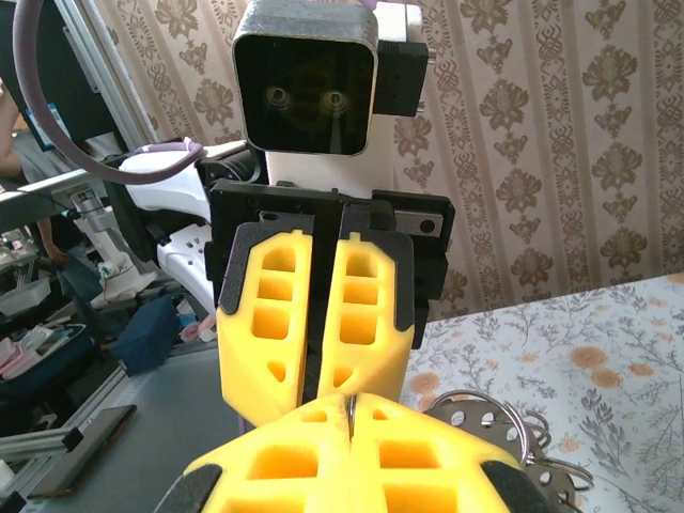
[INFO] depth to the spot at pixel 230,214: 16.1 cm
[INFO] the spot at pixel 495,261 camera depth: 70.5 cm
[INFO] range the spot at pixel 472,117 to the spot at pixel 423,385: 39.3 cm
[INFO] straight-line distance the spot at pixel 164,447 to the spot at pixel 562,413: 53.7 cm
[INFO] the spot at pixel 423,385 camera distance: 55.5 cm
[INFO] foreground pick, the spot at pixel 164,447 vs the spot at pixel 562,413: the spot at pixel 562,413
